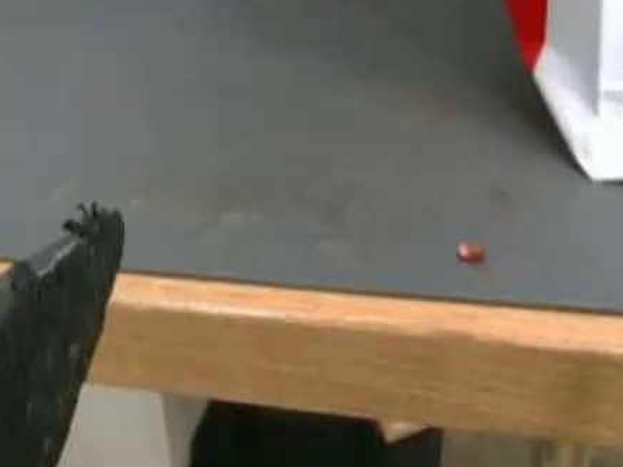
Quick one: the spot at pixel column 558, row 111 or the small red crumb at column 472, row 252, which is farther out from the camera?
The spot at pixel column 558, row 111
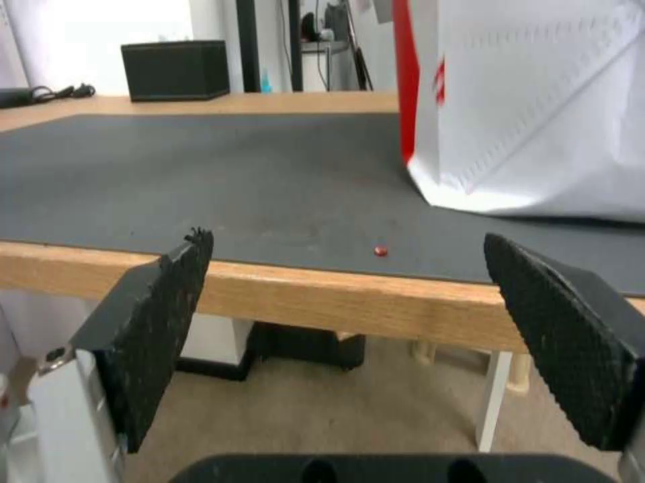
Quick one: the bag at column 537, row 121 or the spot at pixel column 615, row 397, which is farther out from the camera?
The bag at column 537, row 121
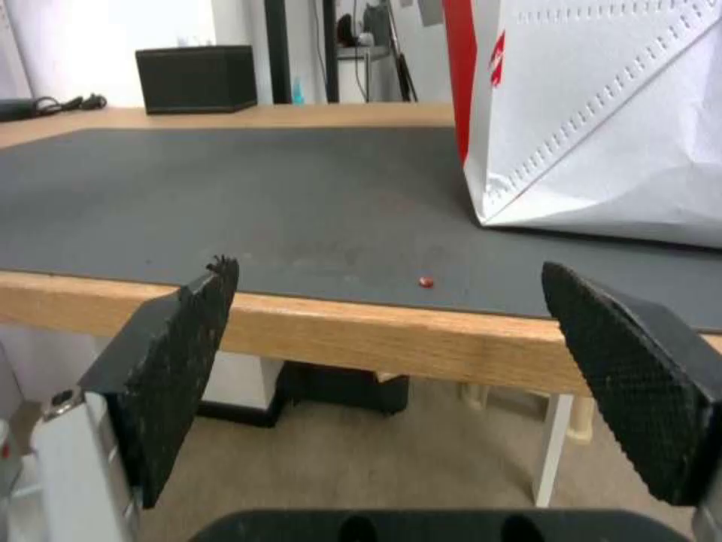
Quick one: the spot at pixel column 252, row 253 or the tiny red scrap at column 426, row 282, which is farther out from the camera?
The spot at pixel column 252, row 253
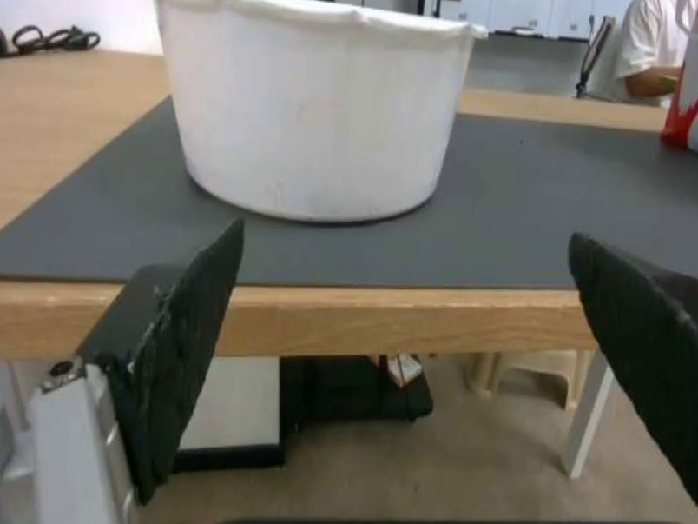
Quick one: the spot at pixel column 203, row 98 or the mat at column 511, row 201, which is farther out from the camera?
The mat at column 511, row 201
